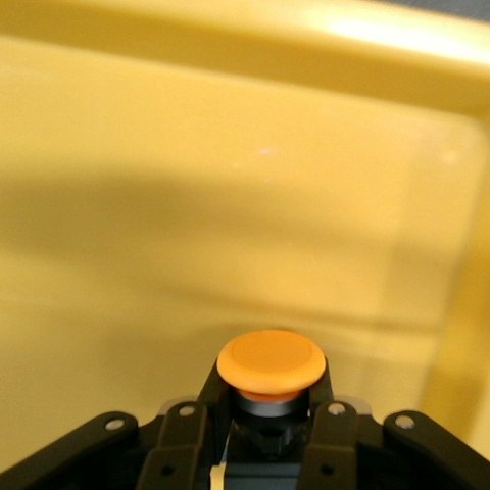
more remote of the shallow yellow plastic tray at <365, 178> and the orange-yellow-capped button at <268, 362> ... the shallow yellow plastic tray
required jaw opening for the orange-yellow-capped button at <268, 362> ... 4 centimetres
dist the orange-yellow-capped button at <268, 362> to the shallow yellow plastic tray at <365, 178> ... 8 centimetres
